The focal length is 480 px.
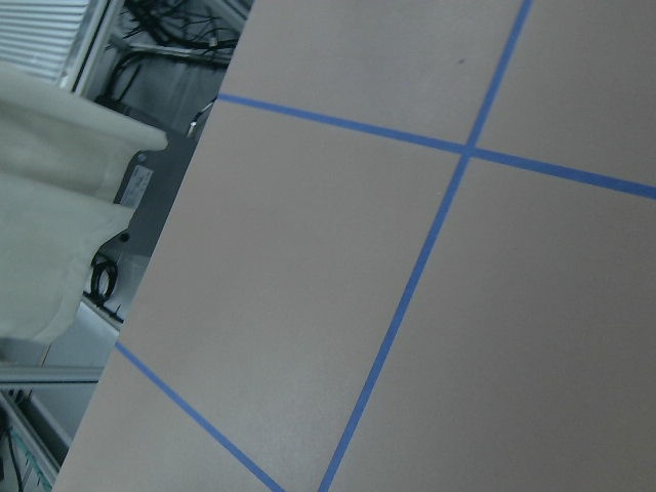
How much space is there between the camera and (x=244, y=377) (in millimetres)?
564

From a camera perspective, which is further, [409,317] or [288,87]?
[288,87]

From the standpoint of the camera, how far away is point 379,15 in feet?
1.85

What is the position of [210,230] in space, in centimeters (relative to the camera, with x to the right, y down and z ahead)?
(-15.9, -2.4, 64.6)

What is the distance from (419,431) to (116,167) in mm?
1067

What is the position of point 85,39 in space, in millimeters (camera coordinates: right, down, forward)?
(-547, -471, 1070)

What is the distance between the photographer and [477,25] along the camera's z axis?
49.1cm

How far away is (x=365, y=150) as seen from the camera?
0.54m

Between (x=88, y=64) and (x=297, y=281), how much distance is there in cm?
87.6

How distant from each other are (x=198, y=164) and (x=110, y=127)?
20.40 inches

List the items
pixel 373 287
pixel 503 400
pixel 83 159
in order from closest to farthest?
pixel 503 400, pixel 373 287, pixel 83 159

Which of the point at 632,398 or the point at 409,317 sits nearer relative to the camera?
the point at 632,398

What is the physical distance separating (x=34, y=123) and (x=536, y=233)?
3.456 ft

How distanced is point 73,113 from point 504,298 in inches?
38.30

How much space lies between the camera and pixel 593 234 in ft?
1.29

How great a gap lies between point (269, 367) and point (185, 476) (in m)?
0.18

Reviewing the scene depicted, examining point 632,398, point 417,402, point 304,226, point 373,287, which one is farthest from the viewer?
point 304,226

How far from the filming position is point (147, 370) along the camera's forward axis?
65.8cm

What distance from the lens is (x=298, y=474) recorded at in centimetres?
49.7

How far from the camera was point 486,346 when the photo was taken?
42.1 centimetres

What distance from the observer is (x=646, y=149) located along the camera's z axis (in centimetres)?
38.5

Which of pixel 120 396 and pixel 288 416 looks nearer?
pixel 288 416

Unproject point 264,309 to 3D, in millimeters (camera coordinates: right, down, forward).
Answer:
(-75, 73, 567)
